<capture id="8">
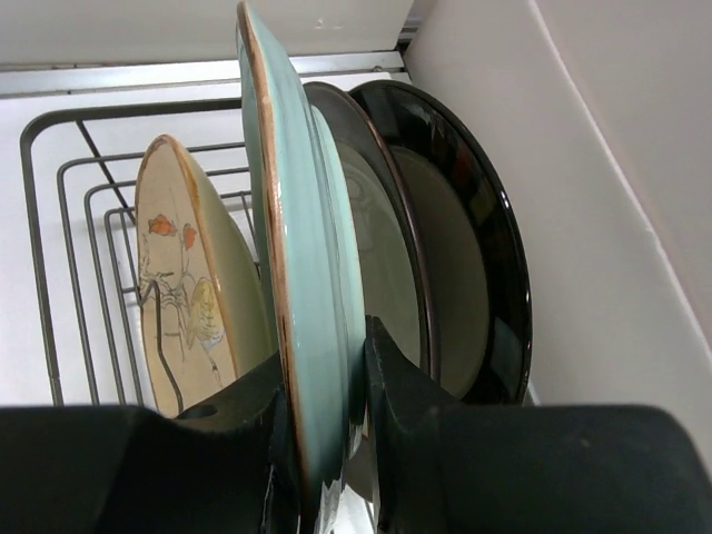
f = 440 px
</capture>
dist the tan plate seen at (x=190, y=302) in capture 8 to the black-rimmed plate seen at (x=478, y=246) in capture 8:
151 millimeters
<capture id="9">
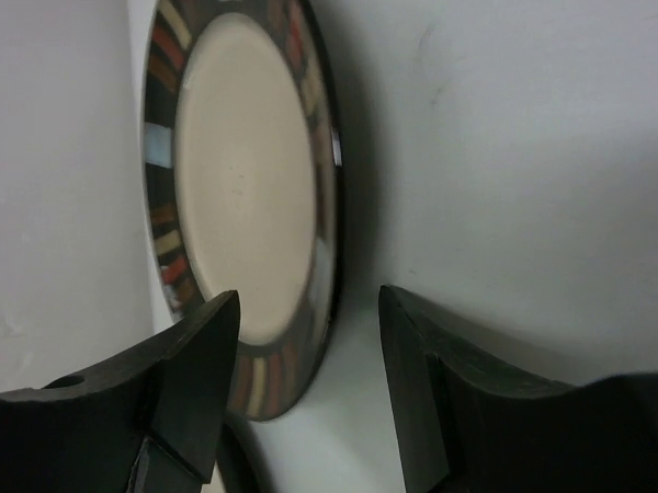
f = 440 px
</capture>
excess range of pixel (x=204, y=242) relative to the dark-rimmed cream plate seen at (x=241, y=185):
47 millimeters
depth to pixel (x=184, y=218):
270 millimeters
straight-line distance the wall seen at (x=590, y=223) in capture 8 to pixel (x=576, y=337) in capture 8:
105 millimeters
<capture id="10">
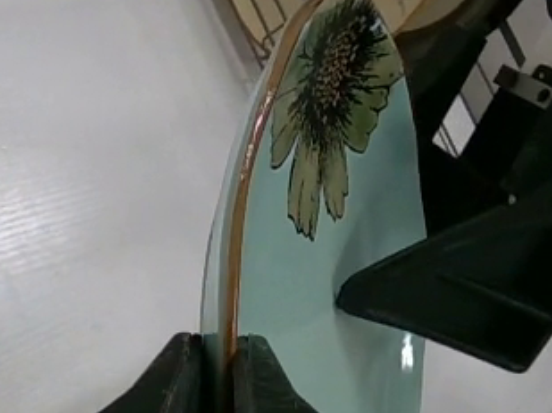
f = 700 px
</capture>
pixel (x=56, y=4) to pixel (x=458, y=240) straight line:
369 millimeters
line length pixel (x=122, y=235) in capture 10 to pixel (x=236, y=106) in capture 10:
165 millimeters
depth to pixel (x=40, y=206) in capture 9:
391 millimeters
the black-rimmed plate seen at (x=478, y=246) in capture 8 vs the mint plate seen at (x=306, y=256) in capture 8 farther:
The black-rimmed plate
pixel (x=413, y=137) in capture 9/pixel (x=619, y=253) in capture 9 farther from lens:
Pixel (x=413, y=137) in capture 9
